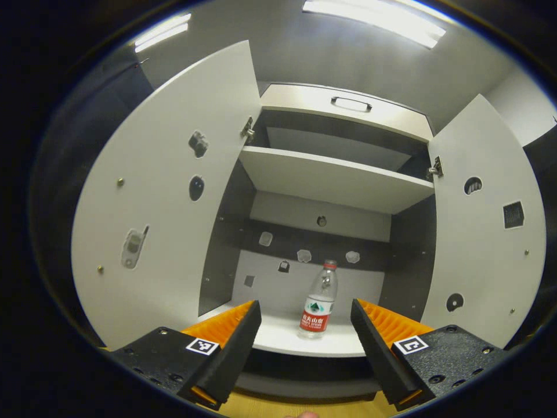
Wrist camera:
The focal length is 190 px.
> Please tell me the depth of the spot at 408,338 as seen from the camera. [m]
0.059 metres.
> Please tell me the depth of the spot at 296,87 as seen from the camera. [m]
0.432 metres.
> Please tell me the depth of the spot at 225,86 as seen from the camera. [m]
0.241 metres.
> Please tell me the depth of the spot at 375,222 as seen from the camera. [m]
0.567 metres.
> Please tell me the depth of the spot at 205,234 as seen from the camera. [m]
0.314 metres.
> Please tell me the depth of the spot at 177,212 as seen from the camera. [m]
0.231 metres.
